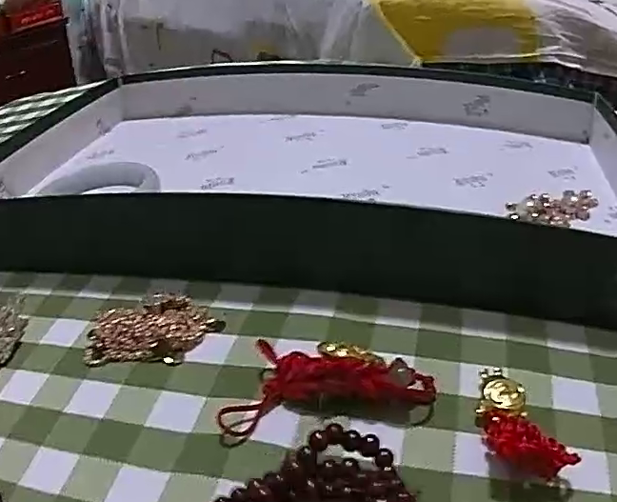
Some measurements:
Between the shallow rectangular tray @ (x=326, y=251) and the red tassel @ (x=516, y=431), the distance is 0.09 meters.
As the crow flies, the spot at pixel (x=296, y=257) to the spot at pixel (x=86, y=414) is 0.09 meters.
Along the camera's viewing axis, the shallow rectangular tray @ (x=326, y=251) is 0.20 meters out.
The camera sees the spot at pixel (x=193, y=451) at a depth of 0.14 meters.
